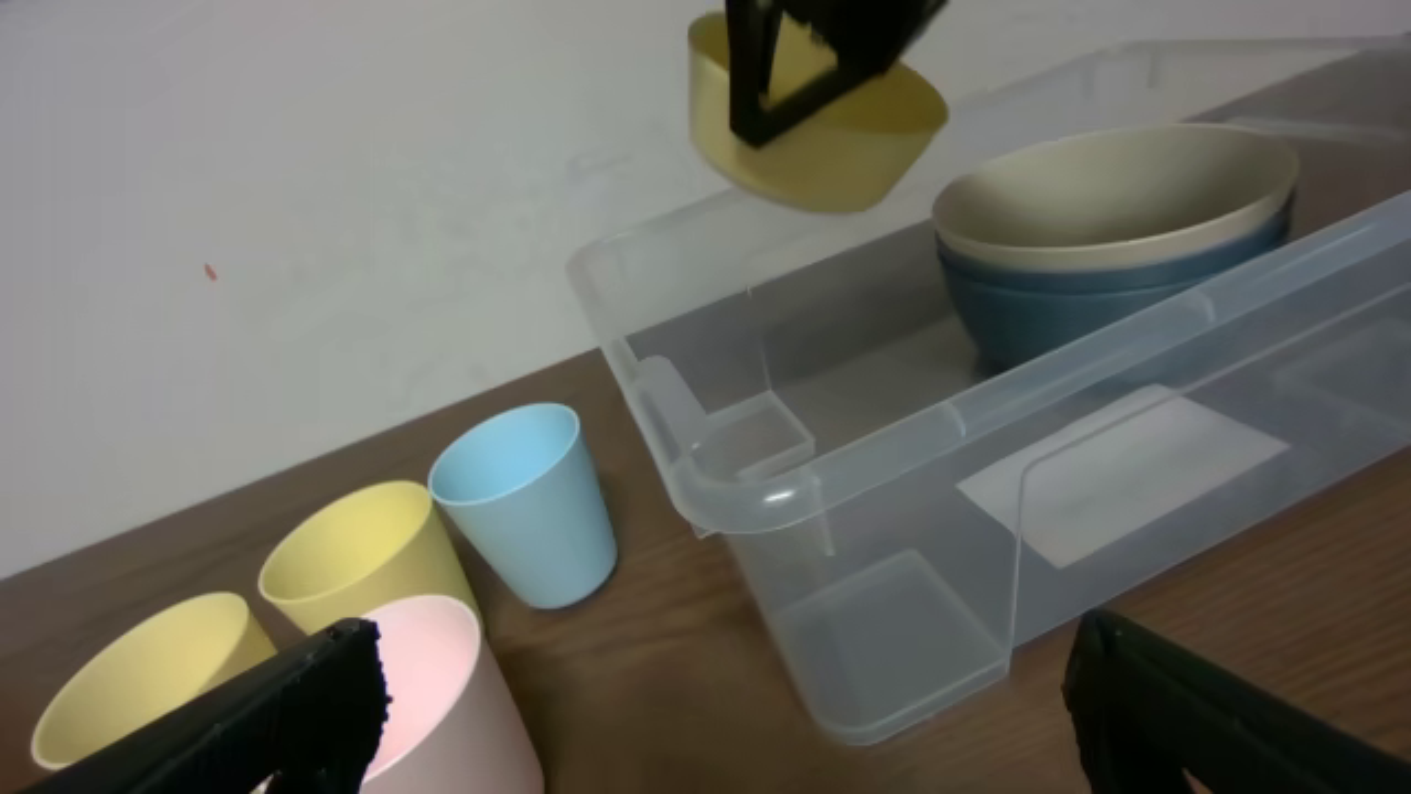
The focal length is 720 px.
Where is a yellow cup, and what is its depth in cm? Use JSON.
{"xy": [336, 554], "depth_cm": 34.2}
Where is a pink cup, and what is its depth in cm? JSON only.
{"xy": [453, 748], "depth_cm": 21.7}
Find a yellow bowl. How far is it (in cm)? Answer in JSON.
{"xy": [830, 166], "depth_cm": 25.3}
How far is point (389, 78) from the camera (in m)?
0.500
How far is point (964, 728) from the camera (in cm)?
25.5
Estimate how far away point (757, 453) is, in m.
0.421
